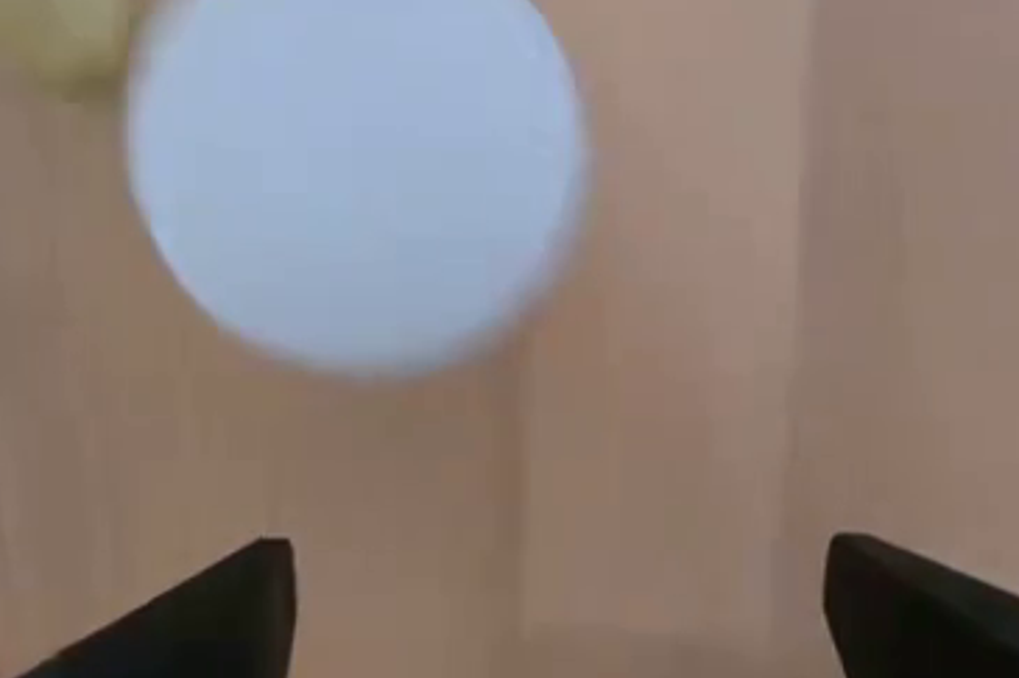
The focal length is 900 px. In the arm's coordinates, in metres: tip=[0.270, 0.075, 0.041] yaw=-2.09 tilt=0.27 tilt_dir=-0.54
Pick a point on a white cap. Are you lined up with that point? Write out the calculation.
White cap: pixel (353, 182)
Where the gripper would land: (539, 496)
Gap right in the image ≈ -0.023 m
Gap up in the image ≈ 0.044 m
Image right, in the arm's axes = (cos(yaw), sin(yaw)) = (cos(-2.09), sin(-2.09)) = (-0.496, -0.868)
Image up, in the arm's axes = (-sin(yaw), cos(yaw)) = (0.868, -0.496)
Move = gap right · image right + gap up · image up = -0.023 · (-0.496, -0.868) + 0.044 · (0.868, -0.496) = (0.050, -0.002) m
Goal = tip + move = (0.270, 0.075) + (0.050, -0.002) = (0.320, 0.073) m
Length of the move = √(0.050² + (-0.002)²) = 0.050 m
Lined up (within 0.02 m)? 0.050 ≥ 0.02, so no
